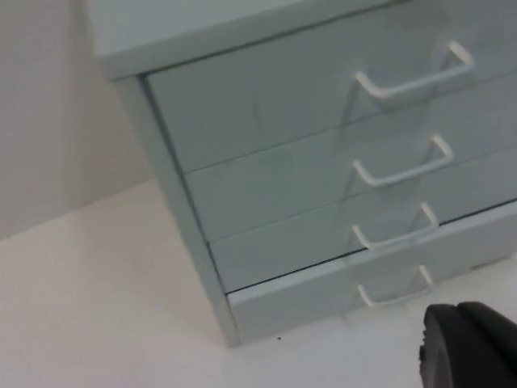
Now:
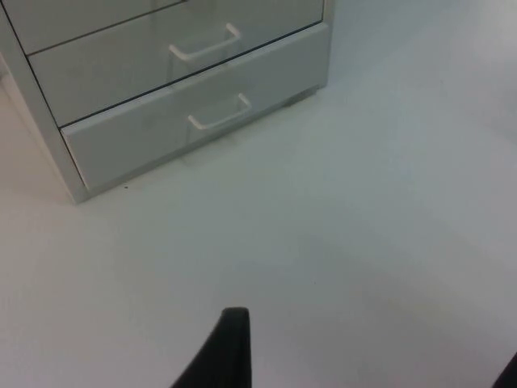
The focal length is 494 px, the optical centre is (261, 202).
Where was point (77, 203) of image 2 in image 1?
[228, 347]
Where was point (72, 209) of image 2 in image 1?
[223, 355]
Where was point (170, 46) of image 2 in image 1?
[354, 226]
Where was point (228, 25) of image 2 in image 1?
[423, 205]
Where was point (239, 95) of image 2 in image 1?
[420, 267]
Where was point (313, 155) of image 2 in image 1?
hidden
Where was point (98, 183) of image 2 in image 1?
[252, 336]
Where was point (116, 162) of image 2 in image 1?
[274, 321]
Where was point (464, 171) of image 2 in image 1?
out of view
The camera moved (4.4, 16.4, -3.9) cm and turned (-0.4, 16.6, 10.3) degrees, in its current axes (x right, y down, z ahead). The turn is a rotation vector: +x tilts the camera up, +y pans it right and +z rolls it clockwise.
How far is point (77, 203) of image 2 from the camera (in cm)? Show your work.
Match in image 1: (228, 347)
Lens distortion: small
With the camera's turn undone = (228, 347) rotated by (0.4, -16.6, -10.3) degrees = (107, 368)
Parallax in y = 368 - 203 = 165 px
Pixels from centre = 368 - 202 = 166 px
Depth = (focal length × move down - pixels from centre × move ahead) / parallax = (494 × 16.4 - 166 × (-3.9)) / 165 = (8101.6 - (-647.4)) / 165 = 8749 / 165 = 53.0 cm
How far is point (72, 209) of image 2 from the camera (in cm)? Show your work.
Match in image 1: (223, 355)
Lens distortion: small
With the camera's turn undone = (223, 355) rotated by (0.4, -16.6, -10.3) degrees = (103, 378)
Parallax in y = 378 - 209 = 169 px
Pixels from centre = 378 - 202 = 176 px
Depth = (focal length × move down - pixels from centre × move ahead) / parallax = (494 × 16.4 - 176 × (-3.9)) / 169 = (8101.6 - (-686.4)) / 169 = 8788 / 169 = 52.0 cm
